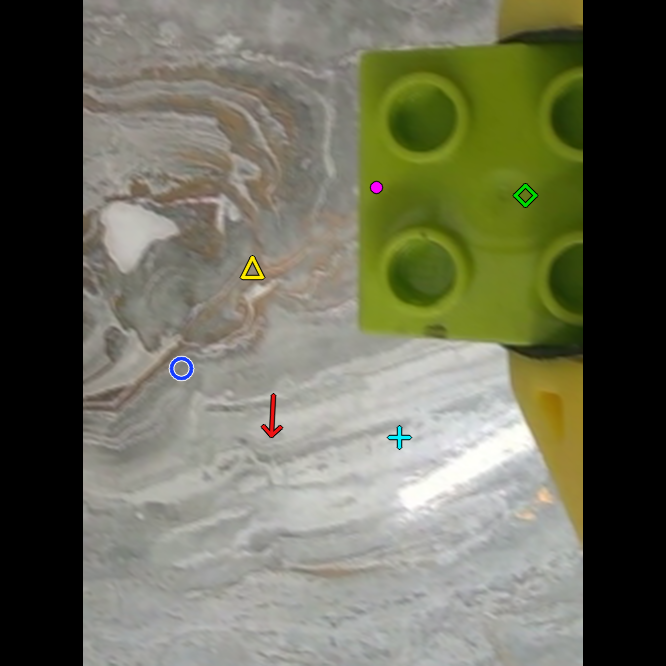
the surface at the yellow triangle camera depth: 20.6 cm
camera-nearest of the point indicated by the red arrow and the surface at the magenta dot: the surface at the magenta dot
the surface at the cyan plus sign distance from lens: 22.0 cm
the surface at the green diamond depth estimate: 8.3 cm
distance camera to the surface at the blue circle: 22.2 cm
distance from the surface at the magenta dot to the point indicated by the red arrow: 14.8 cm
